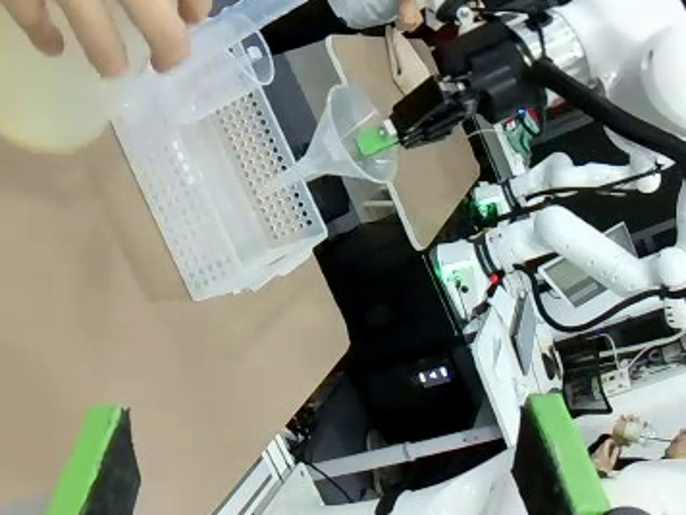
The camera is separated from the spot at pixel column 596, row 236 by 5.5 feet.
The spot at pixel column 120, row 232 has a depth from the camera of 2.0 feet.
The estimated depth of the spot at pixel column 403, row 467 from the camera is 8.9 feet.
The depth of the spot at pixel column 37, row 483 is 1.4 feet.
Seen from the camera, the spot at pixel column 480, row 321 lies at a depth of 6.4 feet.
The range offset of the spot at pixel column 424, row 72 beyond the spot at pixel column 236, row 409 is 5.9 feet.
